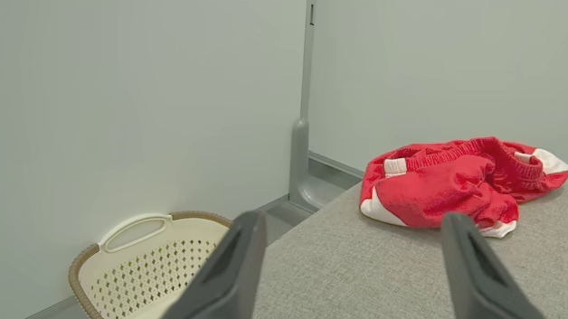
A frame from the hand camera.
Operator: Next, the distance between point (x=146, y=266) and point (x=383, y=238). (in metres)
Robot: Close to 0.498 metres.
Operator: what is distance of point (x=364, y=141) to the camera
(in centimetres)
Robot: I'd estimate 107.8 centimetres.
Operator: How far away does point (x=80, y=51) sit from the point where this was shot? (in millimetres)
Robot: It's 575 millimetres away.
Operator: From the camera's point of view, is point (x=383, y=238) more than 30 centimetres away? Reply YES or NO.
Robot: YES
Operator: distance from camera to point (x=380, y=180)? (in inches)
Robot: About 14.8 inches from the camera.
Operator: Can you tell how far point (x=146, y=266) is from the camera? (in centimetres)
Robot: Looks like 73.7 centimetres.
